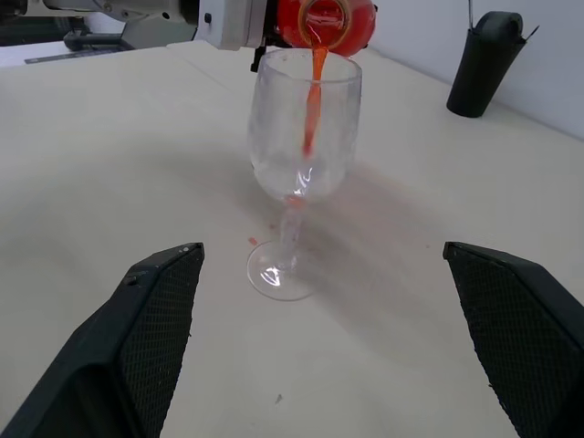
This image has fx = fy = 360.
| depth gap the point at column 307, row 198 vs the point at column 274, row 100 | 0.034 m |
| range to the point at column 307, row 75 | 0.216 m |
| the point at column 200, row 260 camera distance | 0.102 m |
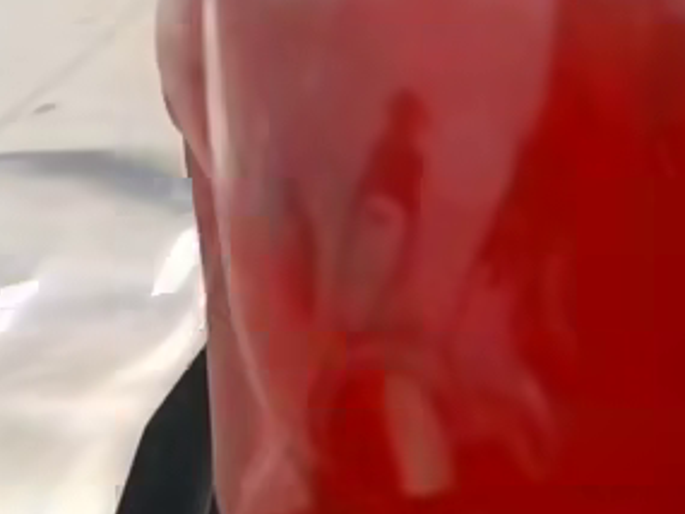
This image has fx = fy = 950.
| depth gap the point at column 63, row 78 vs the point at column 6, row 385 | 0.144 m |
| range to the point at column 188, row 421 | 0.071 m |
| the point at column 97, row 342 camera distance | 0.264 m |
